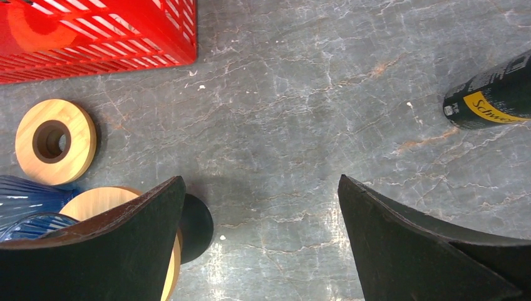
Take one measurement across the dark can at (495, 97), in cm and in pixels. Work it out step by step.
Real size ≈ 5.2 cm
Opposite edges: (483, 72), (507, 123)
Apparent size = √((507 - 483)² + (123 - 72)²) = 56 px
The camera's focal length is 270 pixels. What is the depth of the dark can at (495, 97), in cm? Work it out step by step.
Distance = focal length · real size / apparent size = 270 · 5.2 / 56 = 25.1 cm
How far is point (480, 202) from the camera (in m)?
0.310
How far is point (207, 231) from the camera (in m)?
0.351
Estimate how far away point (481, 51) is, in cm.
31.9
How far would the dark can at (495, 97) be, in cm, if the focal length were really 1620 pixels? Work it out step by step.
Distance = focal length · real size / apparent size = 1620 · 5.2 / 56 = 150.4 cm
